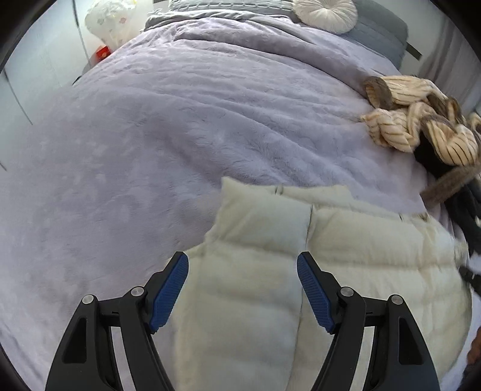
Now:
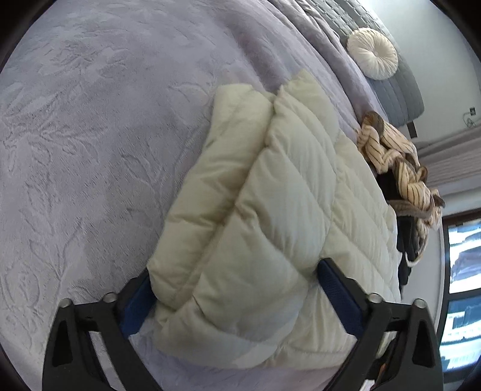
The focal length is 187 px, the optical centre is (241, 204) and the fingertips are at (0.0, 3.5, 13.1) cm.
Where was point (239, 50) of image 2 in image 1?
[178, 163]
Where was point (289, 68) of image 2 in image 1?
[238, 137]
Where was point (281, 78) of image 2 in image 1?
[230, 169]
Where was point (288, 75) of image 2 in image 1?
[239, 153]
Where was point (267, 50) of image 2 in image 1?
[202, 142]
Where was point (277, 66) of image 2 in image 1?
[220, 153]
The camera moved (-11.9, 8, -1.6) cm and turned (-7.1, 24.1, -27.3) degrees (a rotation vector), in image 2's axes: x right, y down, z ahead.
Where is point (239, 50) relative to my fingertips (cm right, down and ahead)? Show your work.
Match in image 1: (178, 163)
Lens distortion: large, but it mostly cancels out here
With the camera's turn undone = (178, 163) rotated by (7.1, -24.1, 27.3) degrees = (110, 70)
Disparity in x = 110 - 239 = -129 px
Pixels from centre = 110 - 241 = -131 px
Depth = (focal length · move right - pixels from centre · move ahead) / disparity = (187 · (-11.9) - (-131) · (-1.6)) / (-129) = (-2225.3 - 209.6) / (-129) = -2434.9 / (-129) = 18.9 cm
Right of the camera ≈ -0.2 cm
Down from the camera ≈ -21.0 cm
Offset = (right, down, depth) - fingertips = (-0.2, -21.0, 18.9) - (0.0, 3.5, 13.1) = (-0.2, -24.5, 5.8) cm
Would closing now pinch that exact spot? no
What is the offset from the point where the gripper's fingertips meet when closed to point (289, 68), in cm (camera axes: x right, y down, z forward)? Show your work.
Match in image 1: (238, 137)
Lens distortion: too large to triangulate
Estimated depth ≈ 22.2 cm
Right of the camera ≈ 7.4 cm
Down from the camera ≈ -20.7 cm
Offset = (right, down, depth) - fingertips = (7.4, -20.7, 22.2) - (0.0, 3.5, 13.1) = (7.4, -24.2, 9.1) cm
Would closing now pinch that exact spot? no
